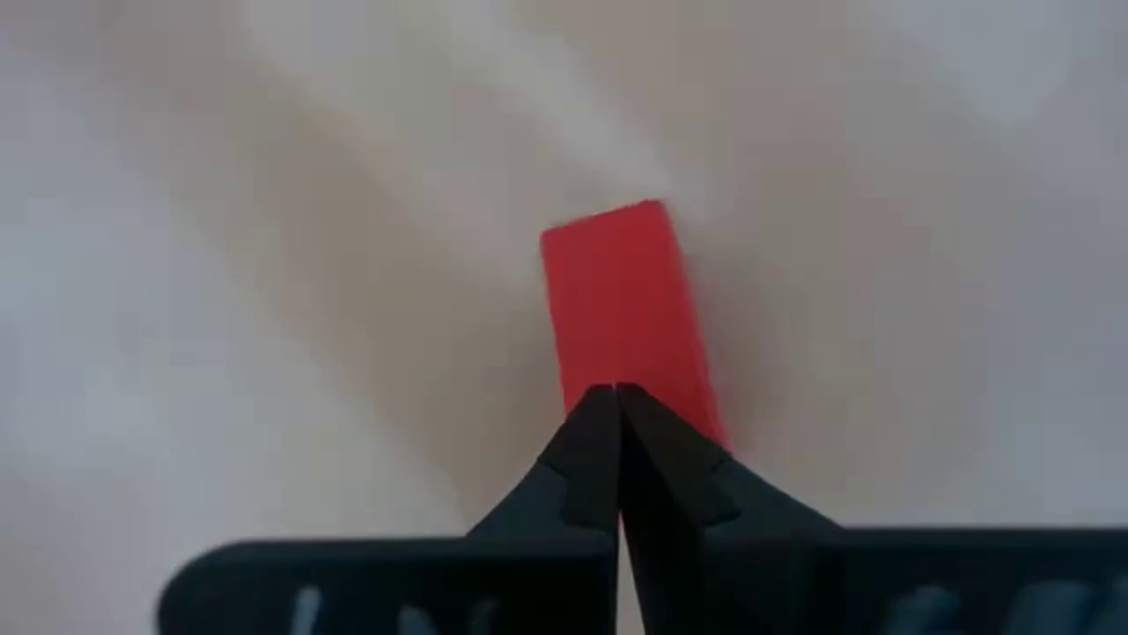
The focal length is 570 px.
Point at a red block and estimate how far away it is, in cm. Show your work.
Position in the image: (621, 300)
Endpoints: (557, 356), (695, 320)
Size in the image = sqrt((695 - 557)^2 + (356 - 320)^2) = 143 px
Physical size: about 2.8 cm
Depth = focal length * physical size / size in the image = 570 * 2.8 / 143 = 11.2 cm
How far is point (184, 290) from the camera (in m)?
0.144
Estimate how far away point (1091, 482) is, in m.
0.101
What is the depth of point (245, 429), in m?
0.143
